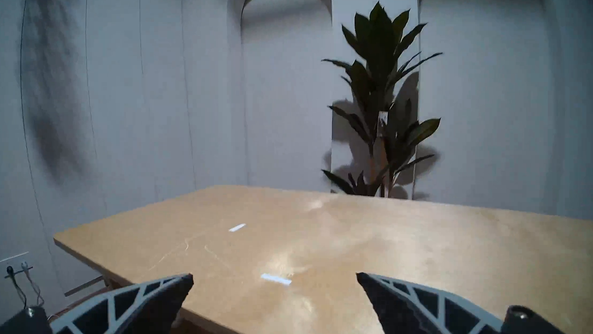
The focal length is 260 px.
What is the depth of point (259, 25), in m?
1.848
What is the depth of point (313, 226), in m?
0.533
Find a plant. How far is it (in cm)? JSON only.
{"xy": [380, 41], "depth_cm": 109.8}
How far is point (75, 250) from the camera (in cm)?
44.8
